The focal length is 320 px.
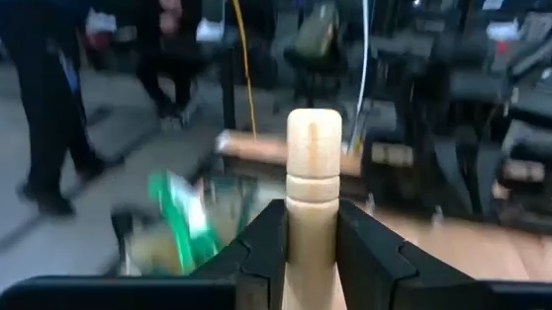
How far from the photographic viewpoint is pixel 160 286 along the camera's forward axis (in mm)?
35

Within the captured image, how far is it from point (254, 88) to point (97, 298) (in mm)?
3316

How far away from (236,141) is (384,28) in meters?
0.678

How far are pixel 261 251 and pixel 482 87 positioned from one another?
1.036 feet

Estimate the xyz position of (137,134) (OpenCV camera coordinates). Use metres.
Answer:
(-1.054, -0.154, 2.431)

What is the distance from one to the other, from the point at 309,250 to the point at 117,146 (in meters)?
2.461

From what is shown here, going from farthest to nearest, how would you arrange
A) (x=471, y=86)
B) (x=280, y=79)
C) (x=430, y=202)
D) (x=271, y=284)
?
(x=280, y=79), (x=430, y=202), (x=471, y=86), (x=271, y=284)

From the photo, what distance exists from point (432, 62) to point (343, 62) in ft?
7.618

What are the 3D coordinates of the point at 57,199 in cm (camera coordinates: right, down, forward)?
(-113.6, 23.4, 166.1)

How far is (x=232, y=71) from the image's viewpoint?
2.046 meters

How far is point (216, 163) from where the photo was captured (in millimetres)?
612

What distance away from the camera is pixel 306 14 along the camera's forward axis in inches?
121.62

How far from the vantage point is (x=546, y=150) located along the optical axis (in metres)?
0.299

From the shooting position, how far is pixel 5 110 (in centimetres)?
273.4

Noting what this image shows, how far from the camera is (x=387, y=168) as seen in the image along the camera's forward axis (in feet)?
1.127

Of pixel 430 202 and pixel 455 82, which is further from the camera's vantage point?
pixel 430 202

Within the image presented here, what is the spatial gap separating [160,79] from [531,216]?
2.405 metres

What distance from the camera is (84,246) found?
58.09 inches

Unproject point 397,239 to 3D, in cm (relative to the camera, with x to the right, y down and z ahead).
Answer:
(2.8, 2.0, 7.5)

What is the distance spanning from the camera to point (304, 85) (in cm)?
308.1

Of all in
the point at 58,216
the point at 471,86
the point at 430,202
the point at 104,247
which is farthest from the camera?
the point at 58,216

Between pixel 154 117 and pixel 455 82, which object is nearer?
pixel 455 82

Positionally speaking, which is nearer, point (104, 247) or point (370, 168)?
point (370, 168)
